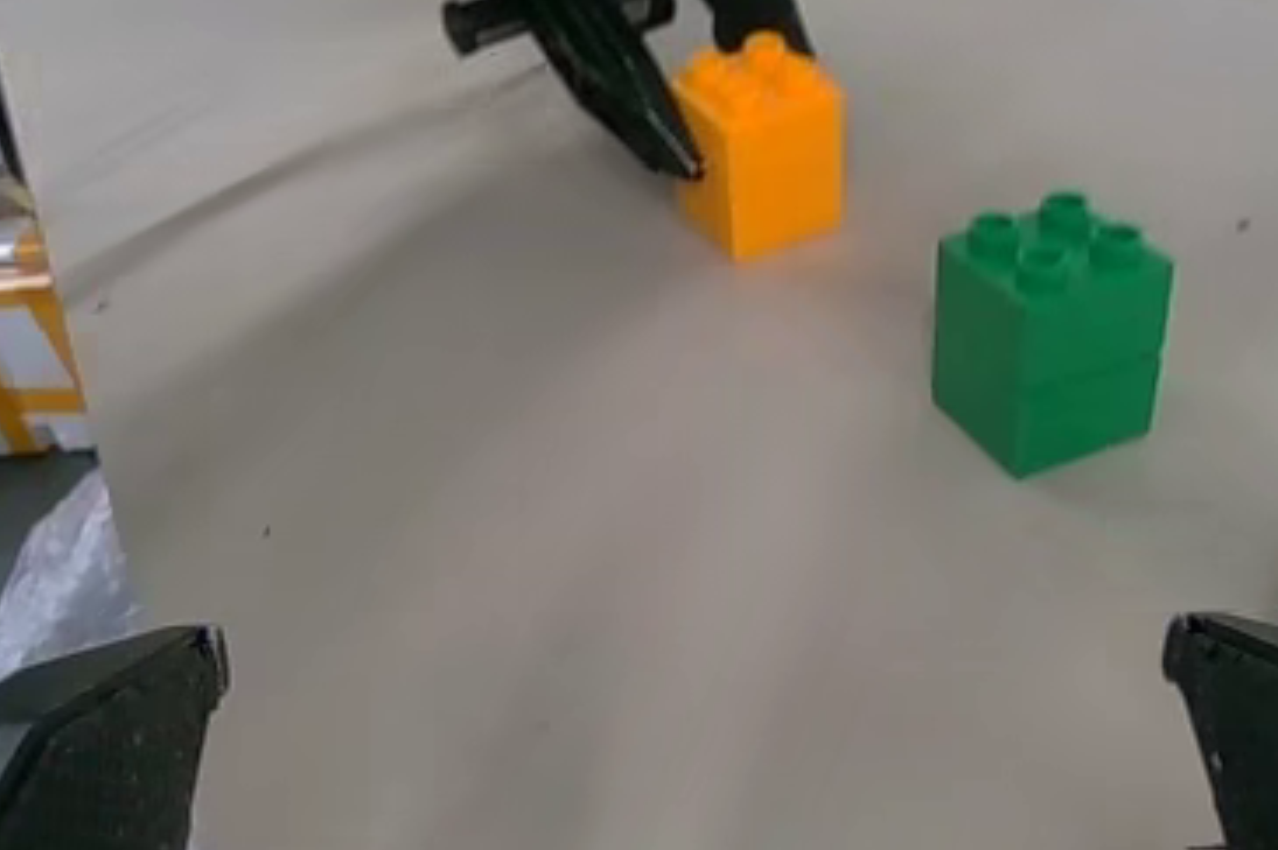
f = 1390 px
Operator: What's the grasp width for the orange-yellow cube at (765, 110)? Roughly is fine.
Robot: 0.03 metres.
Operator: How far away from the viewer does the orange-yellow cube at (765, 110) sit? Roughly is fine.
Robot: 0.31 metres.
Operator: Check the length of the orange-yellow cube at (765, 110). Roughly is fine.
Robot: 0.05 metres.
